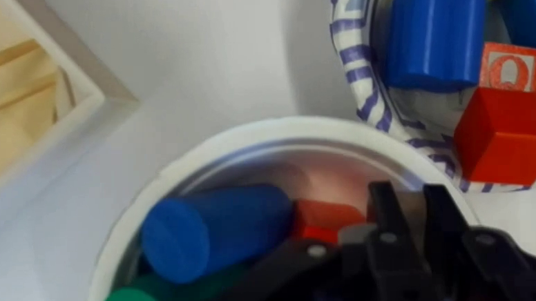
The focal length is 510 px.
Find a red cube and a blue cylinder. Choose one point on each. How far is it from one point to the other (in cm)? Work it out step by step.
Red cube: at (507, 139), depth: about 19.6 cm
Blue cylinder: at (235, 224), depth: about 16.9 cm
Offset in the image plane: about 10.5 cm
Depth offset = 19.6 - 16.9 = 2.7 cm
Distance = sqrt(offset in the image plane^2 + depth offset^2) = sqrt(10.5^2 + 2.7^2) = 10.8 cm
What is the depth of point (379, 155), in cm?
18.0
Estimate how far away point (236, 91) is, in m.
0.236
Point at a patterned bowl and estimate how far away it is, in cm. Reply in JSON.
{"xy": [352, 42], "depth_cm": 20.6}
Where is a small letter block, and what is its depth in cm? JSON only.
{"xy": [510, 68], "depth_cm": 22.3}
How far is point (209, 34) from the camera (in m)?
0.233
